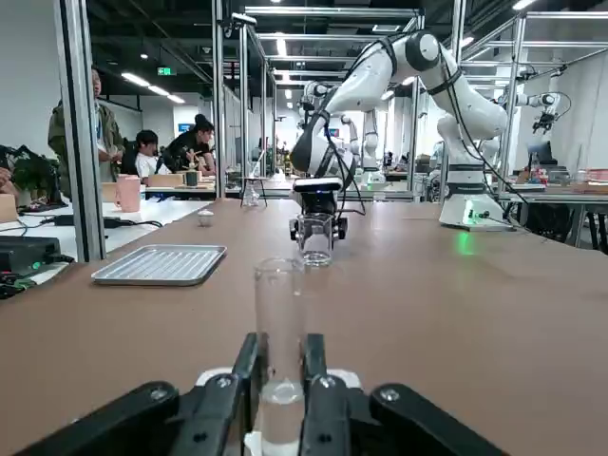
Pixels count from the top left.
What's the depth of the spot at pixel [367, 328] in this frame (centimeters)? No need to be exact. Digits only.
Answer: 49
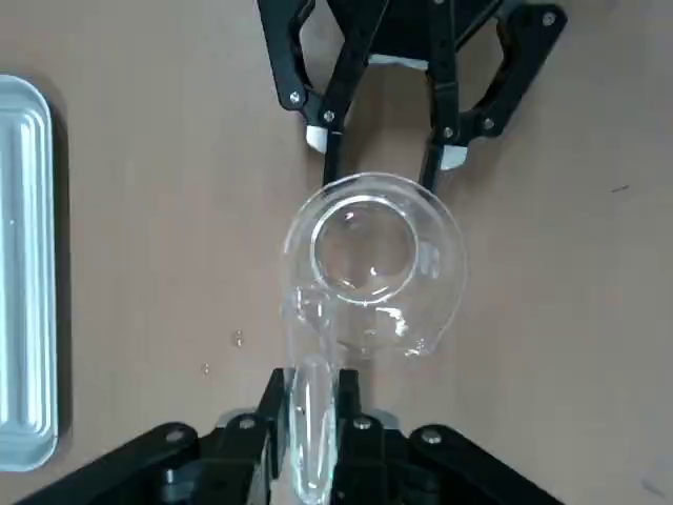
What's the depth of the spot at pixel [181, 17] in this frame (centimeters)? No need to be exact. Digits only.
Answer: 26
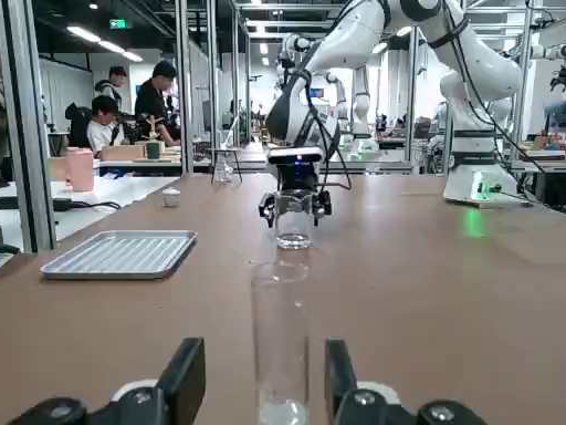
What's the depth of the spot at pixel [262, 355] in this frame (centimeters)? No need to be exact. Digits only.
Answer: 12
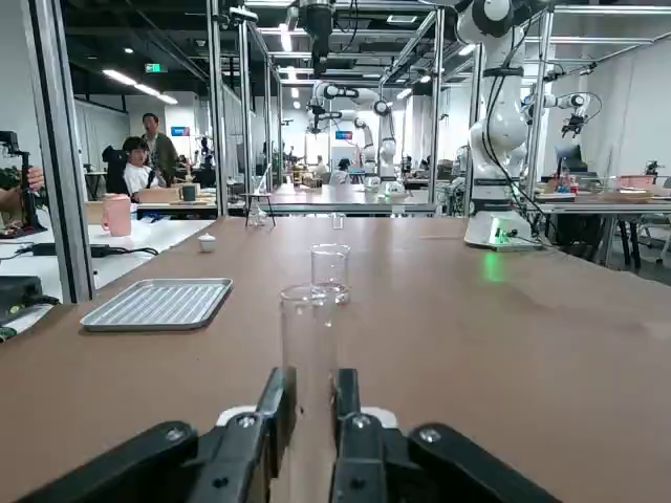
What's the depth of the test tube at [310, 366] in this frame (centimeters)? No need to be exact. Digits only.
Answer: 13
